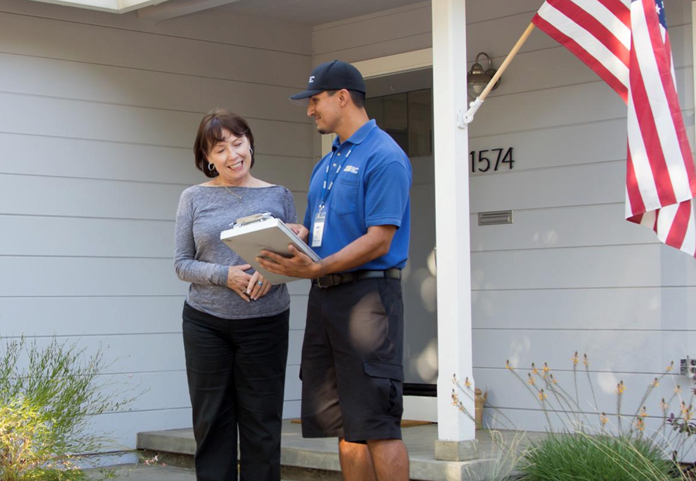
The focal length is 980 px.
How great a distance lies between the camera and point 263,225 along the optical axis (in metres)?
3.04

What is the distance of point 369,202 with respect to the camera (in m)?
3.14

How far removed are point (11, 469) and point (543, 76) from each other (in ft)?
11.3

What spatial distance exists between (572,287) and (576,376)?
48cm

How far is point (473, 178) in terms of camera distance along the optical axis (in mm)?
5801

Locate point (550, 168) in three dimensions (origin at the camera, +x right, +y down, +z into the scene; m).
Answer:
(1.13, -0.40, 5.45)

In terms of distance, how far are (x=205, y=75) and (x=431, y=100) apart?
4.87ft

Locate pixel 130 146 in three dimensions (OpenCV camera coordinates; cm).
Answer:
(-133, -58, 600)

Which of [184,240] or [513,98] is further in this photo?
[513,98]

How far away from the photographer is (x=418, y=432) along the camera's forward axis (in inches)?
217

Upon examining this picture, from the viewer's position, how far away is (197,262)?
363cm

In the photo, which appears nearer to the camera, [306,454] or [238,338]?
[238,338]

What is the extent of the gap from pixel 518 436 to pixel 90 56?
10.9ft

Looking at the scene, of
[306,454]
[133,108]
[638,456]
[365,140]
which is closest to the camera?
[365,140]

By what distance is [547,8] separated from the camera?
413 centimetres

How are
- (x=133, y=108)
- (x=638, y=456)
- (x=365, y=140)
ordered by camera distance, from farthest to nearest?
(x=133, y=108) > (x=638, y=456) > (x=365, y=140)

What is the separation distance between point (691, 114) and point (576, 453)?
1.91m

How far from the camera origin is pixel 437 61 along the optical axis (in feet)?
14.7

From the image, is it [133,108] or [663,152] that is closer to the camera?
[663,152]

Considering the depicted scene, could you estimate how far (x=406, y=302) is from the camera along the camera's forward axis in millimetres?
6562

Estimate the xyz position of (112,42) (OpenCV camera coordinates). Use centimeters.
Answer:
(-143, -120, 593)

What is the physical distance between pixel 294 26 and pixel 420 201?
4.89 ft

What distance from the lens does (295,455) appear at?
500cm
